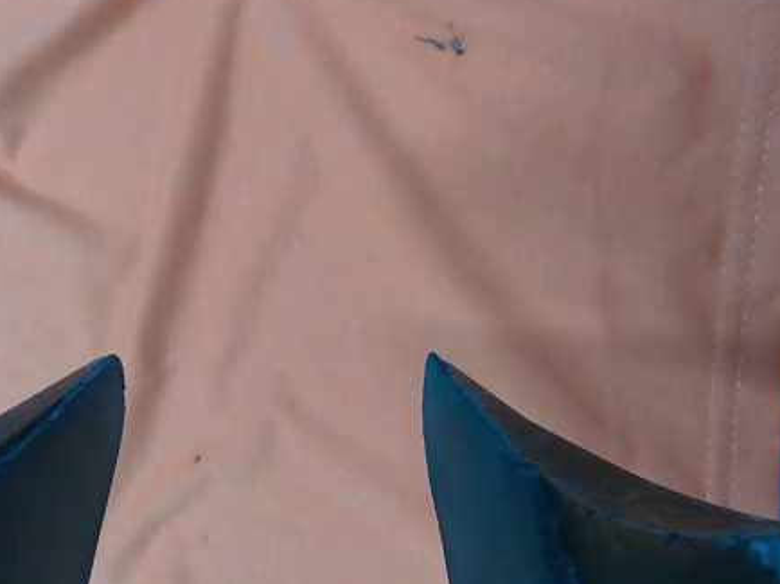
How far is the cloth at <270, 130> from the end effector fingertips in centimeters? Round it.
12

